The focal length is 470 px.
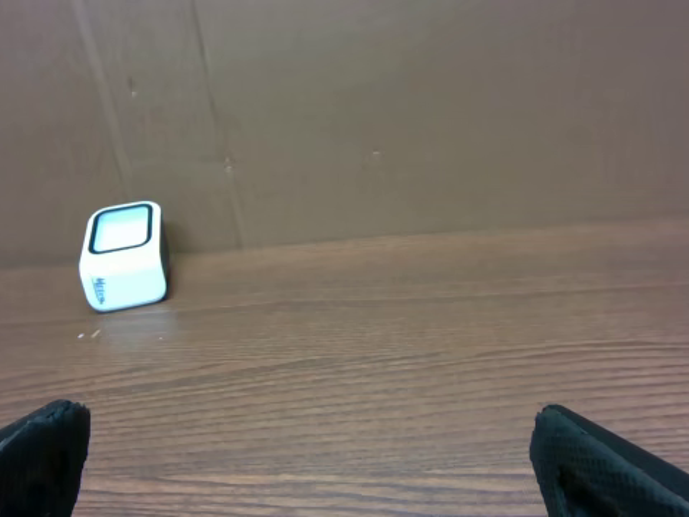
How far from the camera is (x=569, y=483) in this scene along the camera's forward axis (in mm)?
85

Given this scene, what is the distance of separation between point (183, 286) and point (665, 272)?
0.525 meters

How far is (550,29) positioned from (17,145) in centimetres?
67.6

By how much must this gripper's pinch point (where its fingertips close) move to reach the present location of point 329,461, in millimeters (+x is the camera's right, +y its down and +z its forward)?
(-3, 100, 214)

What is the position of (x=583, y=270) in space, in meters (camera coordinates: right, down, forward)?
(0.250, 0.013, 0.506)

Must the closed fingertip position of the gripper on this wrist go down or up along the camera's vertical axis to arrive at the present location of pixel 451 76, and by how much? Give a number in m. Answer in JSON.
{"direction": "up", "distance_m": 0.244}

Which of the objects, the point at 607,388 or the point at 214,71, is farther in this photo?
the point at 214,71

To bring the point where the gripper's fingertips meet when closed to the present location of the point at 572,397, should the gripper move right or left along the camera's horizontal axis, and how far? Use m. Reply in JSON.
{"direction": "right", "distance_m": 0.170}

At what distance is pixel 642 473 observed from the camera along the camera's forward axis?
0.068 m

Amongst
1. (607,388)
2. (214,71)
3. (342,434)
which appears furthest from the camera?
(214,71)

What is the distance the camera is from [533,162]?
58.7 cm

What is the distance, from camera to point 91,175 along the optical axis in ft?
1.998

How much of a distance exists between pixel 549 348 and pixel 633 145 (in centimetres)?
32.5

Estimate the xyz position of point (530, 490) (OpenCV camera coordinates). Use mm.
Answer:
(109, 136, 281)

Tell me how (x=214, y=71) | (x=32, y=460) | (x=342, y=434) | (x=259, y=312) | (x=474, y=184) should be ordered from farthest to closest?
1. (x=474, y=184)
2. (x=214, y=71)
3. (x=259, y=312)
4. (x=342, y=434)
5. (x=32, y=460)

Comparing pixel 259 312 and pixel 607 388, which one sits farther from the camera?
pixel 259 312

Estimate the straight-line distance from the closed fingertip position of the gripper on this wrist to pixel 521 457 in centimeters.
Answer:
25.5

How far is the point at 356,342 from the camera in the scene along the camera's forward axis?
1.393ft

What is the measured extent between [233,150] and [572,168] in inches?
16.61

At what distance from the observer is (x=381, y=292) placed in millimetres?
501

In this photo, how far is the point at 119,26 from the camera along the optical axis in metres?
0.525

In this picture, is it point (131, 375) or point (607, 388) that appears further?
point (131, 375)

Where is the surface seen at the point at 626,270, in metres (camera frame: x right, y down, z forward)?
(0.290, 0.013, 0.500)

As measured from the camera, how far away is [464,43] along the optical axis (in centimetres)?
52.9

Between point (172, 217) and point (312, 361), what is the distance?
0.342m

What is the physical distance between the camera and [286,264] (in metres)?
0.584

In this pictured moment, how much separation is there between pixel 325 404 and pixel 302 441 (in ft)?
0.128
